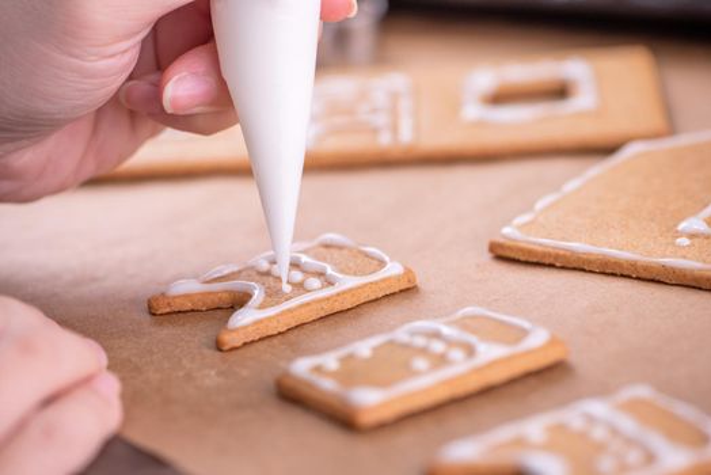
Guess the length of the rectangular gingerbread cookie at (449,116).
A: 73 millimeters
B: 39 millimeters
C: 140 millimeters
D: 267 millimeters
C
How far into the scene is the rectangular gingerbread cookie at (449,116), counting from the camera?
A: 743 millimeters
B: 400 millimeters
B
